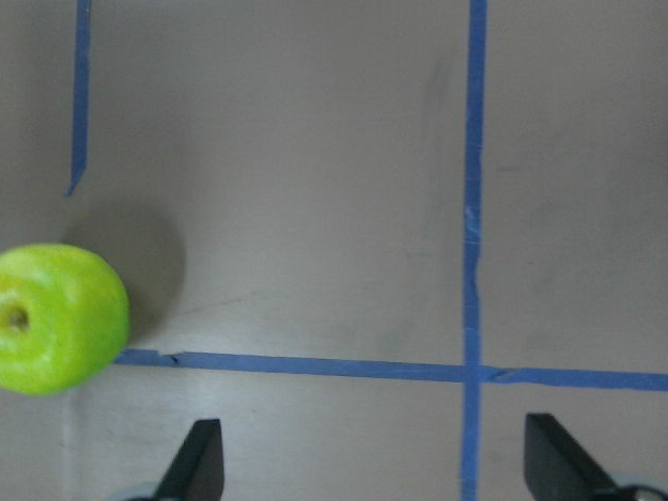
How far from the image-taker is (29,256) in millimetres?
263

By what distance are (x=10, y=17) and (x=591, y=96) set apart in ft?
1.17

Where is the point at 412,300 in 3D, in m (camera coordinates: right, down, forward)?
(0.046, 0.030, 0.294)

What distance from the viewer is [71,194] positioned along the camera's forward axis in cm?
31.1

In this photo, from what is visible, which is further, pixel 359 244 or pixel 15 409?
pixel 15 409

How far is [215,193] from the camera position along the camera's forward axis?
302mm

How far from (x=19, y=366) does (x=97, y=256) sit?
71 millimetres

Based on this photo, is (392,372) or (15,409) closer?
(392,372)

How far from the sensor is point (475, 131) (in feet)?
0.94

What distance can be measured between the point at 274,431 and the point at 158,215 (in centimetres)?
15.1

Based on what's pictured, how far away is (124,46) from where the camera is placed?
11.99 inches

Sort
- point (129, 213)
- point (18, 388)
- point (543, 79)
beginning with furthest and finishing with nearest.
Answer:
1. point (129, 213)
2. point (543, 79)
3. point (18, 388)

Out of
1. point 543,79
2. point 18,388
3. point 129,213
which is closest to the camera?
point 18,388

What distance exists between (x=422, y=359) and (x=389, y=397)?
0.100ft

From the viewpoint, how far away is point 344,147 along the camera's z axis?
294mm

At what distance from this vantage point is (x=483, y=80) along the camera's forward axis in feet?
0.94

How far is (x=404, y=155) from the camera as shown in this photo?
29.1cm

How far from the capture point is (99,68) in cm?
30.6

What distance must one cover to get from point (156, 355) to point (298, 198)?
0.434 ft

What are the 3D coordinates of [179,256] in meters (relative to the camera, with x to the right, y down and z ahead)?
(-0.096, 0.004, 0.306)

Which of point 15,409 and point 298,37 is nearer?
point 298,37

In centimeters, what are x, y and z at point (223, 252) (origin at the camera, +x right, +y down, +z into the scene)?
(-6.7, 0.1, 30.3)

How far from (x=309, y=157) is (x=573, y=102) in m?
0.15
